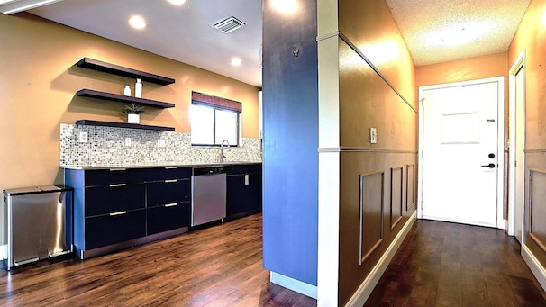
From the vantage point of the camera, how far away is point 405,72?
3500mm

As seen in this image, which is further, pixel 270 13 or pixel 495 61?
pixel 495 61

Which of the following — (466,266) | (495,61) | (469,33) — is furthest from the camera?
(495,61)

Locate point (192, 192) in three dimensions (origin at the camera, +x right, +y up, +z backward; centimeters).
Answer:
(-109, -52, -361)

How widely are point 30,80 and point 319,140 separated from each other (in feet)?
10.1

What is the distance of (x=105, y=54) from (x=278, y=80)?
2540 millimetres

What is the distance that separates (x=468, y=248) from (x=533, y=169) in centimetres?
115

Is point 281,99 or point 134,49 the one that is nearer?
point 281,99

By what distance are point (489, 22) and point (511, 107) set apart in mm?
1256

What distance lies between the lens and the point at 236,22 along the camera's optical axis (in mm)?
2853

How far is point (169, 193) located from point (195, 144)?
4.11 feet

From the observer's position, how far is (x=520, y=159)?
2.97m

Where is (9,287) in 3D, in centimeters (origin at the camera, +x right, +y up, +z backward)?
(-203, -103, -206)

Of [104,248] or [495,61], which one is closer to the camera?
[104,248]

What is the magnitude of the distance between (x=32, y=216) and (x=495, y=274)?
423cm

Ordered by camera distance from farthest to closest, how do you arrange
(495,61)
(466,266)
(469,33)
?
1. (495,61)
2. (469,33)
3. (466,266)

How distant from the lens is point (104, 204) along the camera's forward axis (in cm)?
278

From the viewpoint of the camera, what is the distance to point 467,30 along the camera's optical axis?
3093 mm

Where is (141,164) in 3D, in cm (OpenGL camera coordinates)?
(-177, -14, -363)

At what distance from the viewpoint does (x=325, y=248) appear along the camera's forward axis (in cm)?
158

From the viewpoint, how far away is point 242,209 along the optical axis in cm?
432

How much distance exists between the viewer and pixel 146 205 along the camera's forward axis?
3121 mm

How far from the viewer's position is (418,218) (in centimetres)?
432
